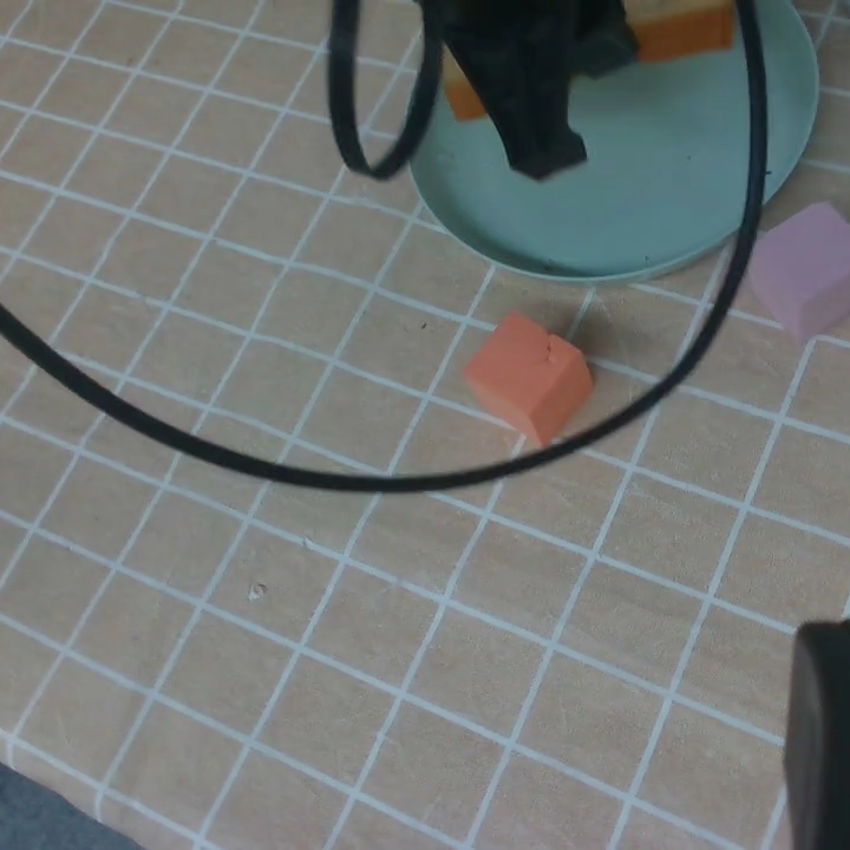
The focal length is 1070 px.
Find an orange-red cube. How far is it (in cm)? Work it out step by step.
Location: (525, 370)
Edges: (486, 342), (574, 412)
Size in pixels = sqrt((574 - 486)^2 + (412 - 342)^2) = 112 px
True size ≈ 4.7 cm
Distance from the camera = focal length * true size / size in pixels = 1070 * 4.7 / 112 = 44.9 cm
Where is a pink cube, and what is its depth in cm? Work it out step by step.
Location: (813, 263)
Edges: (780, 225), (848, 317)
Size in pixels = sqrt((848 - 780)^2 + (317 - 225)^2) = 114 px
True size ≈ 4.7 cm
Distance from the camera = focal length * true size / size in pixels = 1070 * 4.7 / 114 = 44.1 cm
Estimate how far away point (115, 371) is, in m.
0.519
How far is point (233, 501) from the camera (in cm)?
47.6
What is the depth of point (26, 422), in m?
0.519
